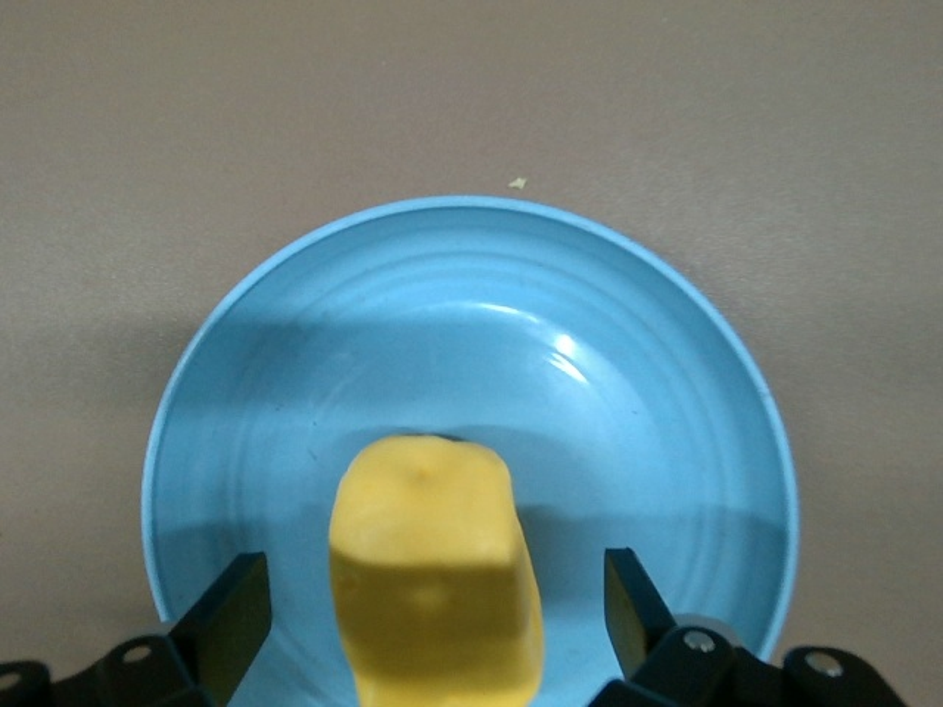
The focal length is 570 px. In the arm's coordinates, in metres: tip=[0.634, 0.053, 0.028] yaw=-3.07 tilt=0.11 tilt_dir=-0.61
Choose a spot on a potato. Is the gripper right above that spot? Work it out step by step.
Potato: at (436, 575)
Going straight down, the gripper lands at: (437, 563)
Offset right in the picture ~ 0.002 m
Offset up in the picture ~ 0.005 m (measured in the arm's xy plane; from this camera angle, the point appears below the landing spot)
Picture right, in the arm's axes = (cos(yaw), sin(yaw)) = (cos(-3.07), sin(-3.07)) = (-0.997, -0.072)
Picture up, in the arm's axes = (-sin(yaw), cos(yaw)) = (0.072, -0.997)
Move = offset right * picture right + offset up * picture up = 0.002 * (-0.997, -0.072) + 0.005 * (0.072, -0.997) = (-0.002, -0.005) m
Target = tip + move = (0.634, 0.053) + (-0.002, -0.005) = (0.632, 0.048) m
Length of the move = sqrt((-0.002)**2 + (-0.005)**2) = 0.005 m
Lined up (within 0.02 m)? 0.005 < 0.02, so yes
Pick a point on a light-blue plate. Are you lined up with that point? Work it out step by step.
Light-blue plate: at (619, 355)
Going straight down, the gripper lands at: (437, 563)
Offset right in the picture ~ 0.055 m
Offset up in the picture ~ 0.058 m
Picture right, in the arm's axes = (cos(yaw), sin(yaw)) = (cos(-3.07), sin(-3.07)) = (-0.997, -0.072)
Picture up, in the arm's axes = (-sin(yaw), cos(yaw)) = (0.072, -0.997)
Move = offset right * picture right + offset up * picture up = 0.055 * (-0.997, -0.072) + 0.058 * (0.072, -0.997) = (-0.051, -0.062) m
Target = tip + move = (0.634, 0.053) + (-0.051, -0.062) = (0.583, -0.009) m
Length of the move = sqrt((-0.051)**2 + (-0.062)**2) = 0.080 m
Lined up (within 0.02 m)? 0.080 >= 0.02, so no
